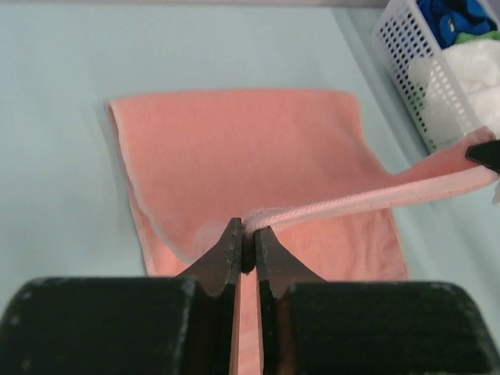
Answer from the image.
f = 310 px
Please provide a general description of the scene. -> A pink cloth lies partly spread over a pale, smooth surface, with part of it raised and stretched toward the right. A white perforated basket containing blue, green and white fabric items stands in the upper right corner. The dark jaws of a gripper are visible at the bottom of the view.
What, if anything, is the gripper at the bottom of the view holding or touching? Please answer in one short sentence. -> The gripper is pinching a part of the pink cloth between its jaws.
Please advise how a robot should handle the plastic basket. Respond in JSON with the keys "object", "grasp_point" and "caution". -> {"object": "plastic basket", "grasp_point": "the upper rim", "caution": "Keep the basket level so that its contents do not spill."}
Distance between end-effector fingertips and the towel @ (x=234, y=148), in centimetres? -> 21.3 centimeters.
